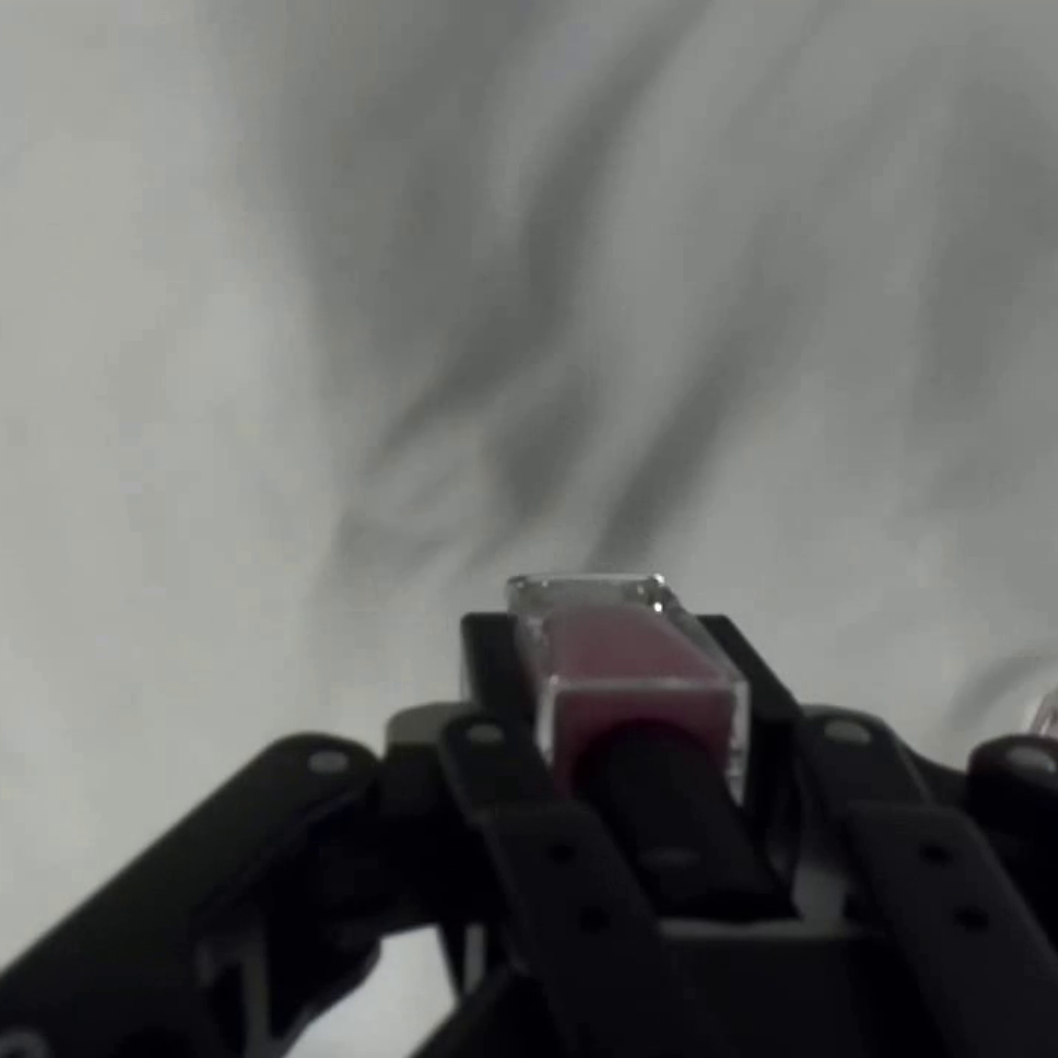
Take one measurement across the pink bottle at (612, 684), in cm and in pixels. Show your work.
Actual span: about 2.7 cm
Edges: (531, 684), (745, 684)
Apparent span = 745 - 531 = 214 px
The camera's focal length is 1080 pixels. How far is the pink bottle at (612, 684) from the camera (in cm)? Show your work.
Distance from the camera = focal length * actual span / apparent span = 1080 * 2.7 / 214 = 13.6 cm
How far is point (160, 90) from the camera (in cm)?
19.3
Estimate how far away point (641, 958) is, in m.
0.08
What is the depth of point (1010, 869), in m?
0.12
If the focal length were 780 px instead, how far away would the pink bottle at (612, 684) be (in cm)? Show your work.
Distance from the camera = focal length * actual span / apparent span = 780 * 2.7 / 214 = 9.8 cm
